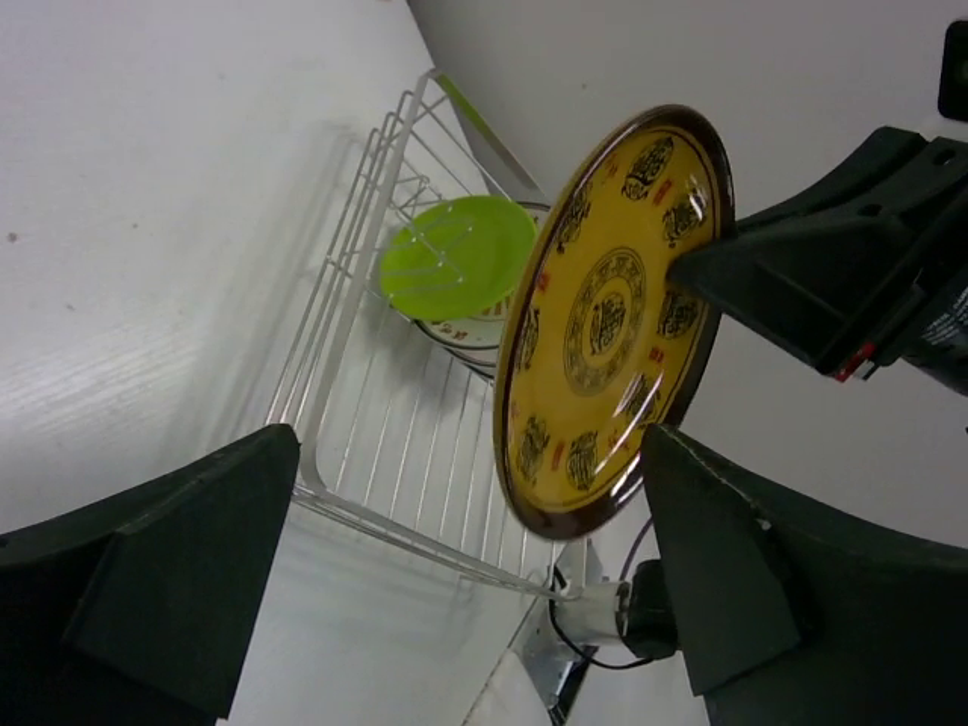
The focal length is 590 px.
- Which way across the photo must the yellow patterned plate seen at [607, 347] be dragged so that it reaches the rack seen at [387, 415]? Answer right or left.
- Left.
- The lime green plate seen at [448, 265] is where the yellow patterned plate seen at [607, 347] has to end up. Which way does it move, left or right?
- Left.
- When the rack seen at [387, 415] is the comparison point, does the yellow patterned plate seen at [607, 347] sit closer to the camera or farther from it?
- Closer.
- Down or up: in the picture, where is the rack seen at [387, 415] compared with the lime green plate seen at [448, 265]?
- Down.
